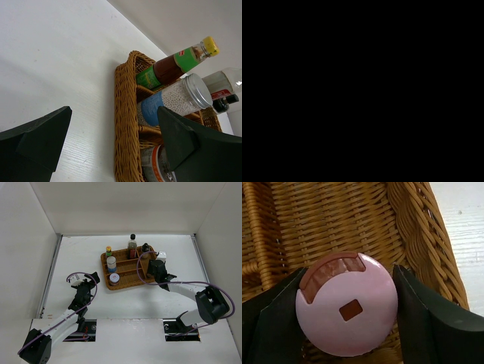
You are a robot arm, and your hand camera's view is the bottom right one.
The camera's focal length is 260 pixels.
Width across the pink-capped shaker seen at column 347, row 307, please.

1.8 inches

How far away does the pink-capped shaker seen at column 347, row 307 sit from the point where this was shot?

4.5 inches

